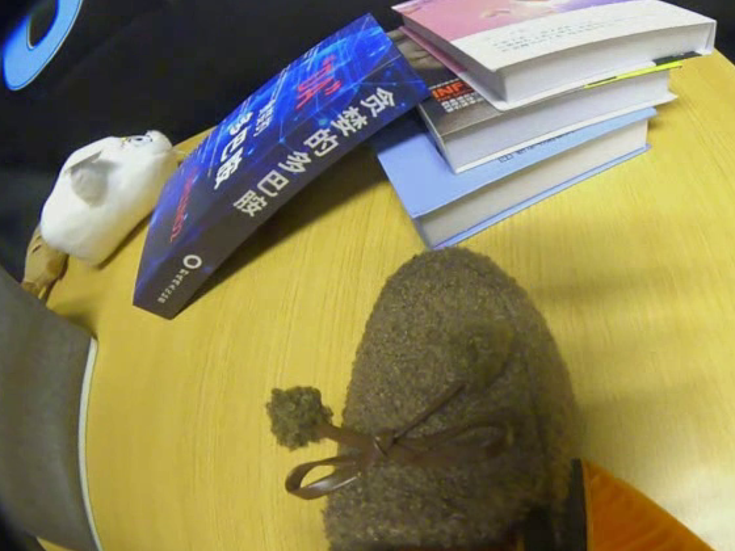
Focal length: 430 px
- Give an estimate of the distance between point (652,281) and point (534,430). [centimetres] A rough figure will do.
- 12cm.
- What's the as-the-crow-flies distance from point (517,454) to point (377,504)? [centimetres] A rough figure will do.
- 4cm.
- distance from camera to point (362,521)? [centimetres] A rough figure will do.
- 10cm.
